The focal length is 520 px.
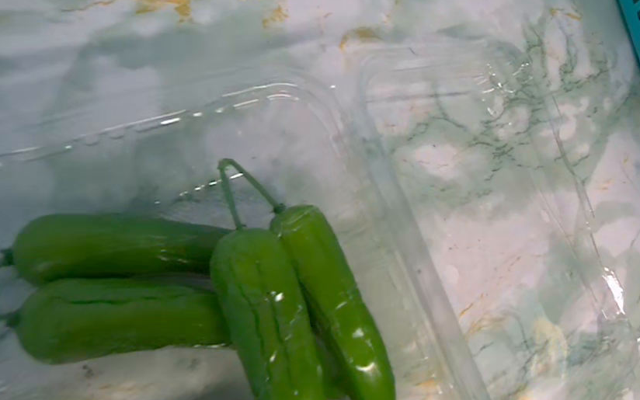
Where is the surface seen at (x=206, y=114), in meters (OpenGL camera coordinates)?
(-0.040, 0.032, -0.228)

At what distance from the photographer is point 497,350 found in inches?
9.30

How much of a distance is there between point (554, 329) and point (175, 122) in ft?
0.632

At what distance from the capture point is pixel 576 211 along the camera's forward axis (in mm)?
266

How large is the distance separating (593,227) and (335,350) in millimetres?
170

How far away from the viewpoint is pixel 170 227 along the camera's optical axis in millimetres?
198

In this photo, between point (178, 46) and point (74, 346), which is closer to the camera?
point (74, 346)

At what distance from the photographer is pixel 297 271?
0.190 meters

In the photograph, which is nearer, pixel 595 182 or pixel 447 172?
pixel 447 172

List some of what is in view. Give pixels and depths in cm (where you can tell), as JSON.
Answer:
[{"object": "open clear box", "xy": [401, 246]}, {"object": "green peppers", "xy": [269, 342], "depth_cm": 17.6}]

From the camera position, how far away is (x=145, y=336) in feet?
0.593

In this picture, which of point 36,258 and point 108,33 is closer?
point 36,258

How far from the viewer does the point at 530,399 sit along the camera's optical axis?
23.4 cm

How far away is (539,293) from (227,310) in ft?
0.506

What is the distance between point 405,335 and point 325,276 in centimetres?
5.9

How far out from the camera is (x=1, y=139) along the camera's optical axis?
21.0cm

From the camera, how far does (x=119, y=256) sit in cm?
19.2

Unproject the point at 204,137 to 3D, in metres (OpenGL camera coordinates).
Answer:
(-0.040, 0.023, -0.226)
